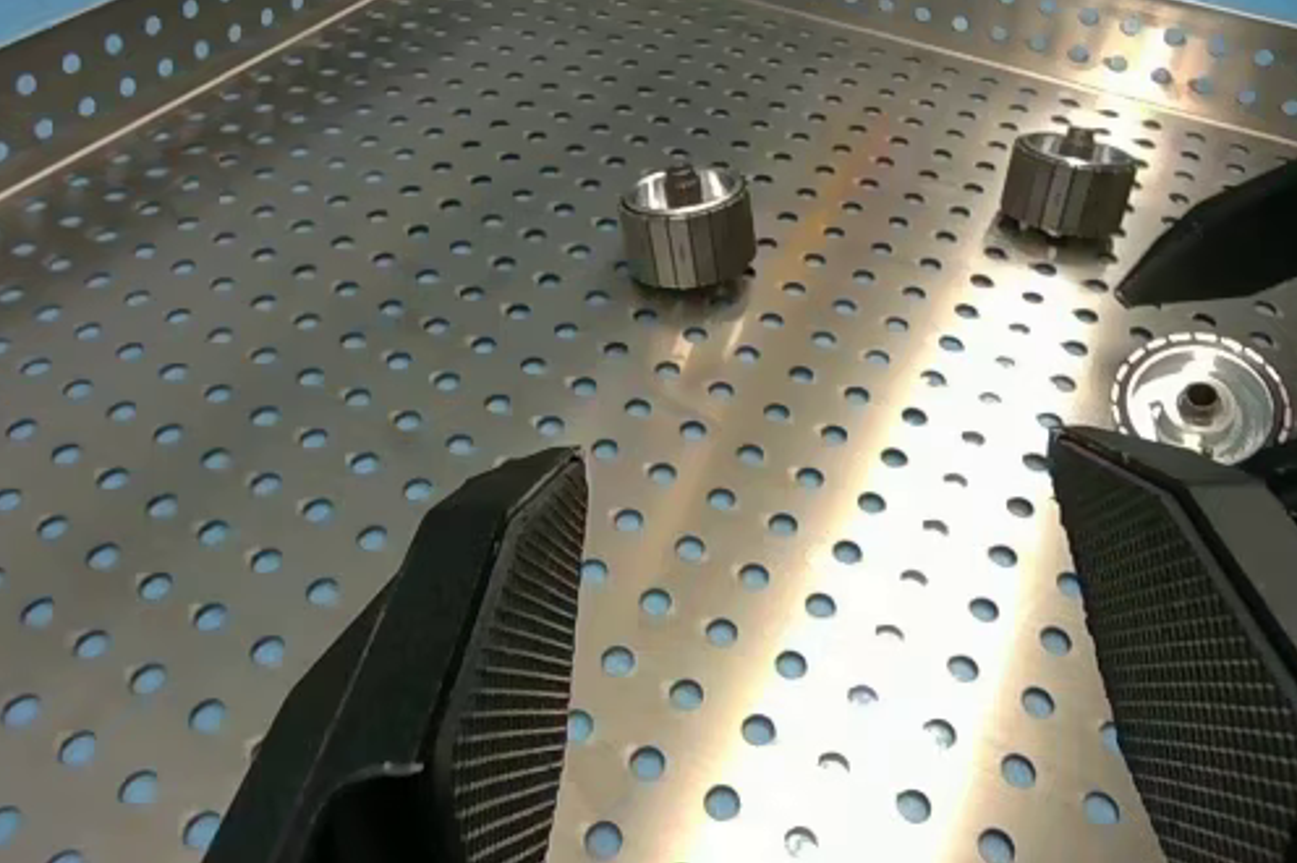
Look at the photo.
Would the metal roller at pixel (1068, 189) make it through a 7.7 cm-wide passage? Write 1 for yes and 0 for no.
1
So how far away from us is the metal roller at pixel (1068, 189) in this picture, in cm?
29.0
